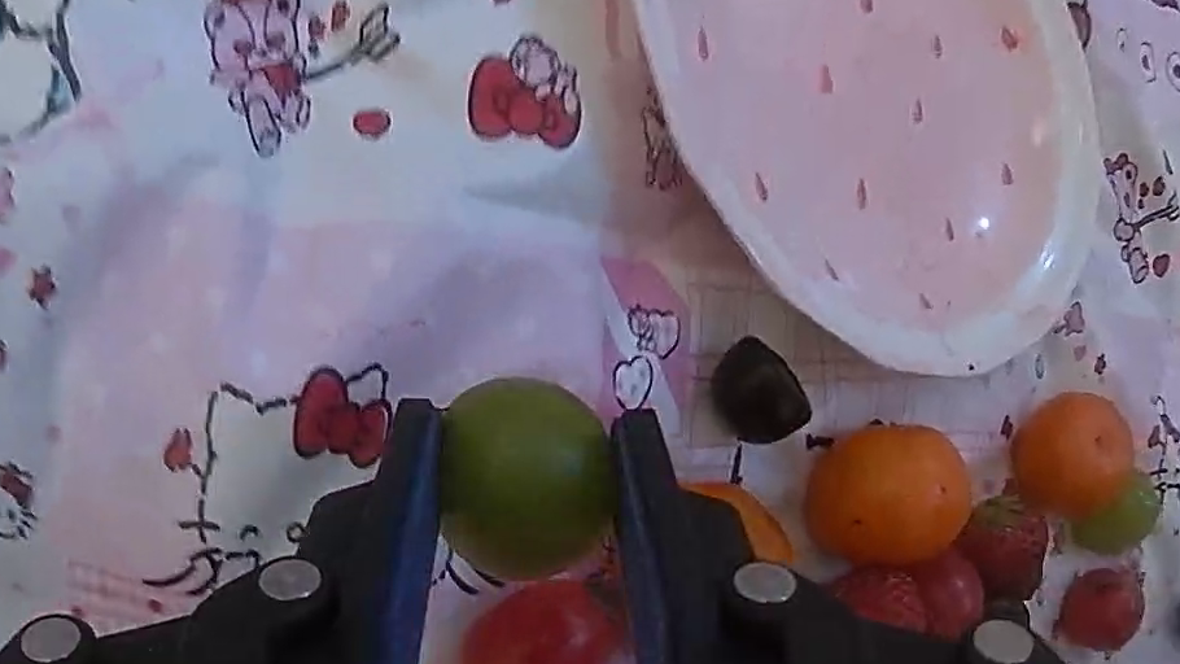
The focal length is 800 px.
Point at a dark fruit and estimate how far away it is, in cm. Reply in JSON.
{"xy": [759, 393], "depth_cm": 18.4}
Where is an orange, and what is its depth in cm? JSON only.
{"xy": [888, 498], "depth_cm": 17.6}
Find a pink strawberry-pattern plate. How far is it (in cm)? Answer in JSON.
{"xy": [859, 42], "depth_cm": 23.9}
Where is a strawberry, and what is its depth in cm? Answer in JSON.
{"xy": [1004, 540], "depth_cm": 19.4}
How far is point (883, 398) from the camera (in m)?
0.213
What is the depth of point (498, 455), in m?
0.117
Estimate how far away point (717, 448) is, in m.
0.195
